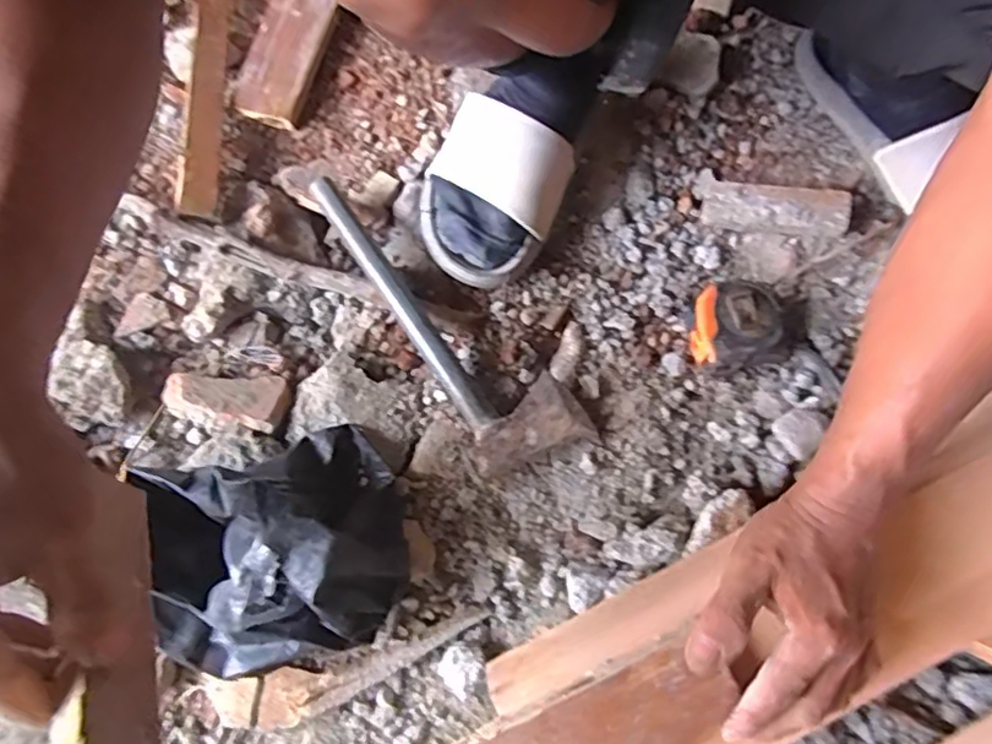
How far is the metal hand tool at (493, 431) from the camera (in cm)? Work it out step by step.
Edges: (319, 177), (501, 475)
Actual span parallel to the image plane ≈ 26.8 cm
Apparent span = √((501 − 319)² + (475 − 177)²) = 349 px
Focal length ≈ 700 px
Distance from the camera = focal length × actual span / apparent span = 700 × 26.8 / 349 = 53.8 cm
